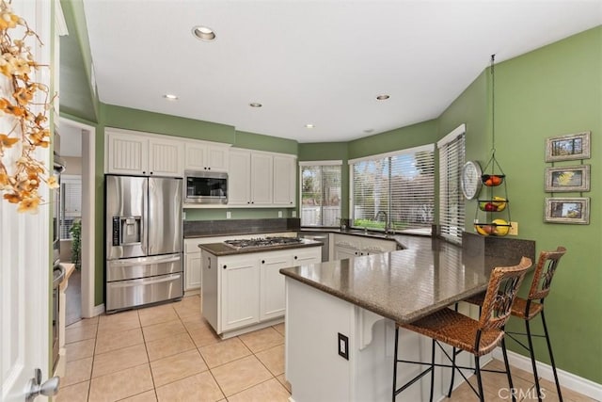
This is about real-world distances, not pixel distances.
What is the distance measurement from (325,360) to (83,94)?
3.06 metres

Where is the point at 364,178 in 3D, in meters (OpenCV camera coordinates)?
(1.19, -0.42, 5.20)

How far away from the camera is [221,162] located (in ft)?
14.6

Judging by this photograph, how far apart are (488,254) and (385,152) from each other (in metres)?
2.66

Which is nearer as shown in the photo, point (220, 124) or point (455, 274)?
point (455, 274)

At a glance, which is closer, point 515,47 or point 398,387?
point 398,387

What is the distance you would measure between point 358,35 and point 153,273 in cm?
359

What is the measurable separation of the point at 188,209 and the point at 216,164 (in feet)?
2.80

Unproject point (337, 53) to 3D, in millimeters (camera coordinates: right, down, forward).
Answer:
(297, -1210, 2279)

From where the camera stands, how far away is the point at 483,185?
99.3 inches

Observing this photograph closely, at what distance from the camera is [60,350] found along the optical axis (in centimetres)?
228

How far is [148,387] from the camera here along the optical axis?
6.95 feet

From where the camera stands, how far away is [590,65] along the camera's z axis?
1983 mm

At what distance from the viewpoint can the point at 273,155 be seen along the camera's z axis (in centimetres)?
517

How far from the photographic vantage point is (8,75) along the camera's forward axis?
1.75 feet

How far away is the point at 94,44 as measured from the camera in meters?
2.20

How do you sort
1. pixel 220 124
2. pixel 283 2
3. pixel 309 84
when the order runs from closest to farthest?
pixel 283 2 → pixel 309 84 → pixel 220 124

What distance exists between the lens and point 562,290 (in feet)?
6.95

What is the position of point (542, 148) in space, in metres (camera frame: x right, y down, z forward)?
(1.91, -0.42, 2.21)

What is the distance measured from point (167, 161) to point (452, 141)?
12.5 feet

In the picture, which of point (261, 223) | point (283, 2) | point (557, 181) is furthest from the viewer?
point (261, 223)

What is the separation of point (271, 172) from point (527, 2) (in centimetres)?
401
